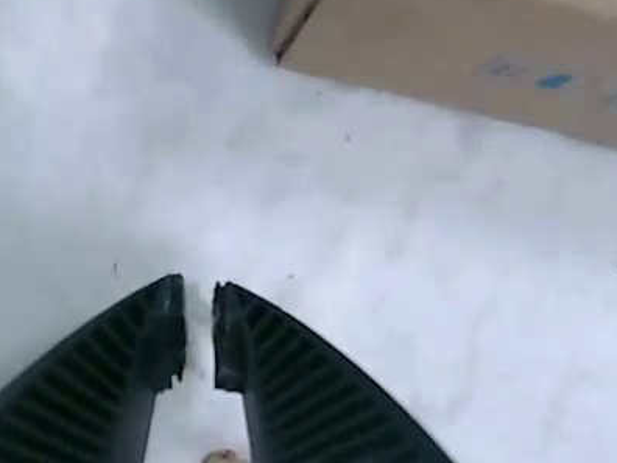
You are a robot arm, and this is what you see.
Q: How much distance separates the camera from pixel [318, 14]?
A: That's 12.7 cm.
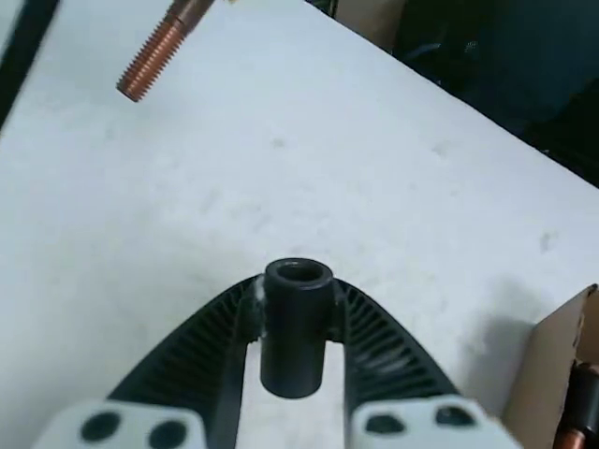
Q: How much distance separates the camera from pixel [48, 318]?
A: That's 19.9 cm.
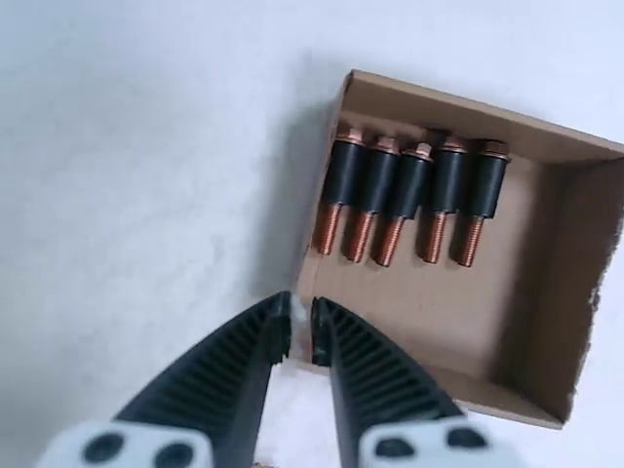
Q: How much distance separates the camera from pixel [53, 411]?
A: That's 25.6 cm.
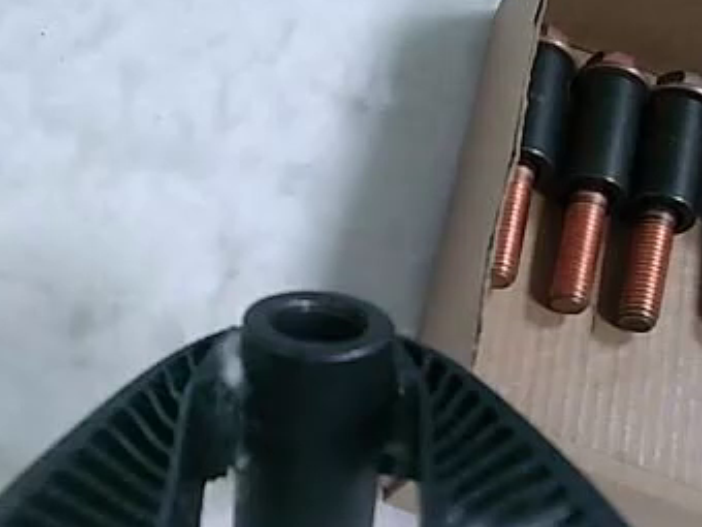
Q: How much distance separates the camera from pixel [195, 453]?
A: That's 11.2 cm.
